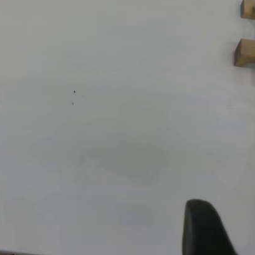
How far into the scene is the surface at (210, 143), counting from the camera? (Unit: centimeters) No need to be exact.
53 cm
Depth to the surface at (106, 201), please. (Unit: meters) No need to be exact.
0.48 m
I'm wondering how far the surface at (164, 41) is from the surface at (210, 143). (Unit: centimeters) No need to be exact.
19 cm
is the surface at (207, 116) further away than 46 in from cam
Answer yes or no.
no
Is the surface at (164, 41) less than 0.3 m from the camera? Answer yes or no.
no
